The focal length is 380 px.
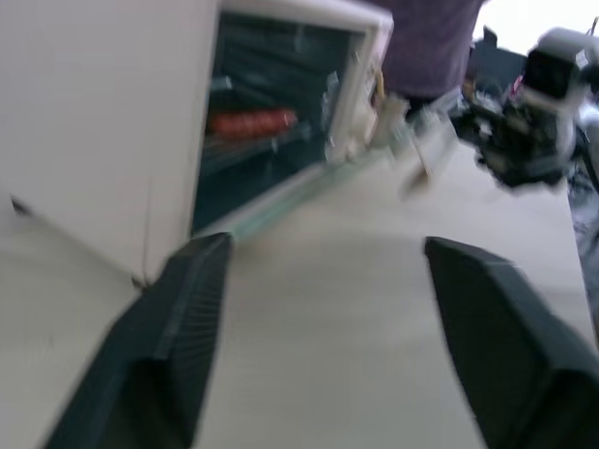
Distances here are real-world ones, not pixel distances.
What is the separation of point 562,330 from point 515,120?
0.324m

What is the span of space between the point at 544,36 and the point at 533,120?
6.6 centimetres

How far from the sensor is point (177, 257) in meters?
0.080

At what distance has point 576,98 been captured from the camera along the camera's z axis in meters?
0.303

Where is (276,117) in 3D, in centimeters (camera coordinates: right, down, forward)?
(-2.2, -10.5, 37.3)

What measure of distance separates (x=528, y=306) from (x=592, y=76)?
32.5cm

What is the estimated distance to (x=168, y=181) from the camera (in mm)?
208

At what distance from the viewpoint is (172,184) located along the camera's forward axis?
0.208 meters

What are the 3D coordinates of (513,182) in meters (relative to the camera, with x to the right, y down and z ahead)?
(0.193, -0.038, 0.340)

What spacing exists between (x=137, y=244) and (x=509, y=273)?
216mm

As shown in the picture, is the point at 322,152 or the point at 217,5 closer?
the point at 217,5

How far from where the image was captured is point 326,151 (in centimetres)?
44.1

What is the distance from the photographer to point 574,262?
440 millimetres

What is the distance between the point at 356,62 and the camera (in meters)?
0.396

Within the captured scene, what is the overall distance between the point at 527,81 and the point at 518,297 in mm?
321

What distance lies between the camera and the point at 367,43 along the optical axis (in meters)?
0.382

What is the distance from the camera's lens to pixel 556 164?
0.326 meters

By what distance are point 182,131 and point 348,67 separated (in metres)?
0.266

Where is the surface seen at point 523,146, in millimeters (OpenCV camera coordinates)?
(197, -69, 331)
